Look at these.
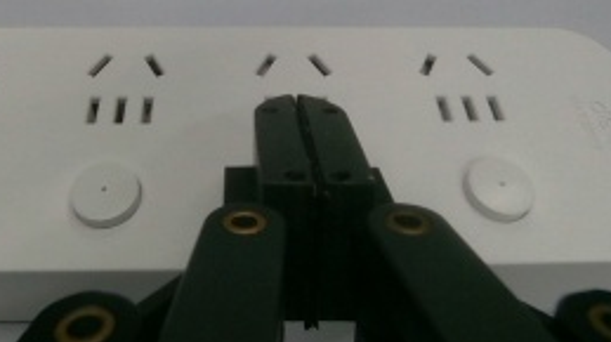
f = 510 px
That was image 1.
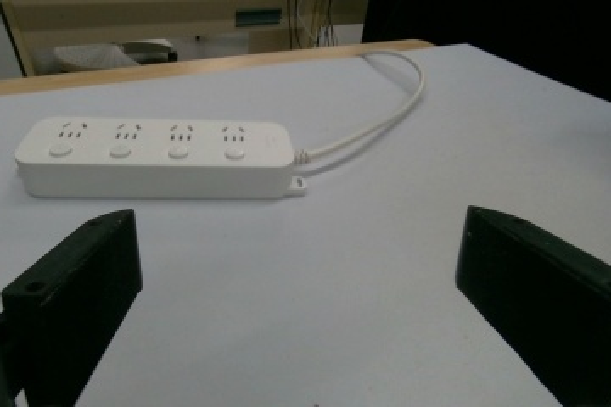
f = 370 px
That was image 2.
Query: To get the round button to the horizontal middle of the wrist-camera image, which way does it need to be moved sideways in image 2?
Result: right
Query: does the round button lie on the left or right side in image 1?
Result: right
